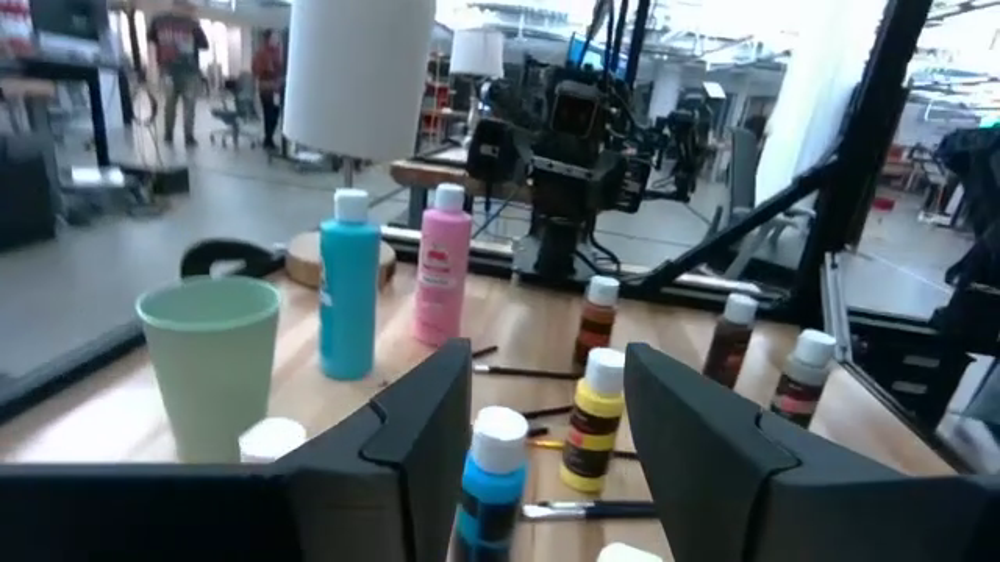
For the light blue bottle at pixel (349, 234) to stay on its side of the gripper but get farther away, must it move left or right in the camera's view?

left

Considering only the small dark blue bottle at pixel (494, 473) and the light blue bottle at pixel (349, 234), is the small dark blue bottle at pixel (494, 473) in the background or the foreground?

the foreground

